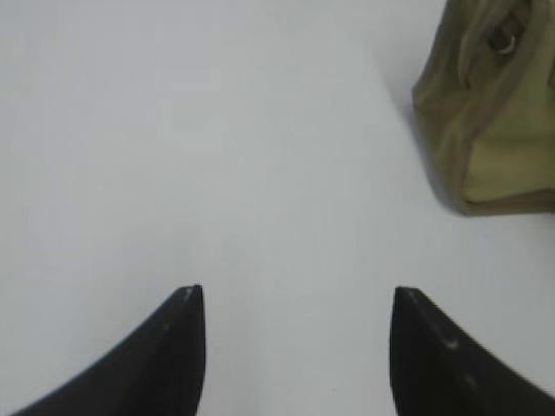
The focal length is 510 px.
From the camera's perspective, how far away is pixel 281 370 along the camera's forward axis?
1.110ft

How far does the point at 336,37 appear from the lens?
1.871ft

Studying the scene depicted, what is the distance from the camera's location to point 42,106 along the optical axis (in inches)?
18.76

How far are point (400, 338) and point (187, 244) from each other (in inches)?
11.80

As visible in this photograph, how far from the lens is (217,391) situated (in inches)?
12.91

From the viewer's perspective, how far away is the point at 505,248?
405mm

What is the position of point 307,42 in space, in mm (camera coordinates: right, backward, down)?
(34, -562, -186)

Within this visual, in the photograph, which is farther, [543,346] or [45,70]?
[45,70]

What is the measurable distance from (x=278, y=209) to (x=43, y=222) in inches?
7.15

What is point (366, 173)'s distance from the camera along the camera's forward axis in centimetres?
44.7

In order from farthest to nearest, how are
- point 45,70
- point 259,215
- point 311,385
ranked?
point 45,70
point 259,215
point 311,385

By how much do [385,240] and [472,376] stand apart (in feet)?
1.074

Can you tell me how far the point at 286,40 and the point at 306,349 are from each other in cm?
35.6

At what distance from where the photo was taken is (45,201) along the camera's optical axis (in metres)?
0.410

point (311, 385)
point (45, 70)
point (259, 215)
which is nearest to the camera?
point (311, 385)

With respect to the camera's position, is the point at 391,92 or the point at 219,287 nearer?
the point at 219,287

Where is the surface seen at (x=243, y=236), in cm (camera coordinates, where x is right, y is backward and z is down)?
(-2.6, -40.0, 2.2)

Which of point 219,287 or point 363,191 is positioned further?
point 363,191

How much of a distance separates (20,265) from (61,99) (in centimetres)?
18.2

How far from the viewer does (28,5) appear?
1.887 feet

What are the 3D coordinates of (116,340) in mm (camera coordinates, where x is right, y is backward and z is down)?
(-107, -344, 88)

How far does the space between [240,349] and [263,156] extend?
0.179m

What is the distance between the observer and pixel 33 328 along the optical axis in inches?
13.64
